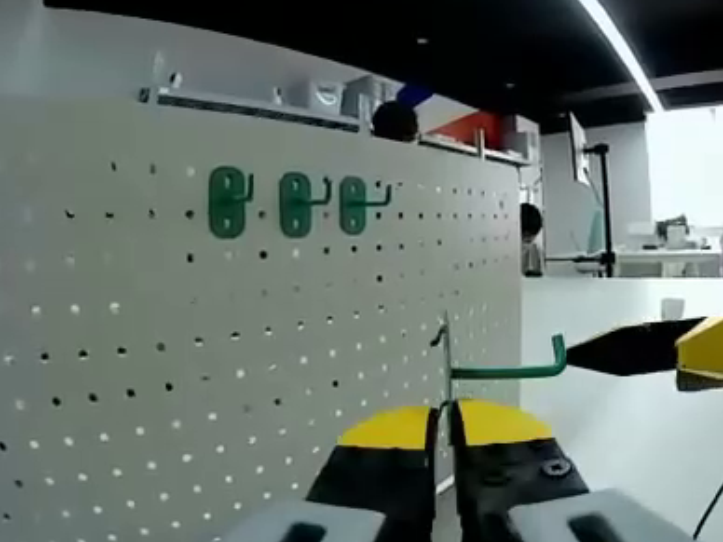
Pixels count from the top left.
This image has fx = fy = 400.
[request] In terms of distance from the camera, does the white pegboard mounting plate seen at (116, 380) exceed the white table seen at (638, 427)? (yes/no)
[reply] No
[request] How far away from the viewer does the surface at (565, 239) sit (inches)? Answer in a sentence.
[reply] From where the picture was taken, the surface at (565, 239) is about 193.6 in away.
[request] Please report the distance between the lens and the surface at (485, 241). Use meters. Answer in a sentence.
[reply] The distance from the camera to the surface at (485, 241) is 0.425 m.
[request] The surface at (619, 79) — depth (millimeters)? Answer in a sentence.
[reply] The surface at (619, 79) appears at a camera distance of 3730 mm.
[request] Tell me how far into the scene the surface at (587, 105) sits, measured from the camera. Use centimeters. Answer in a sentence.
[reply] The depth of the surface at (587, 105) is 453.3 cm.
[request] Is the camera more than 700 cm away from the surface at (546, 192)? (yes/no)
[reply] No
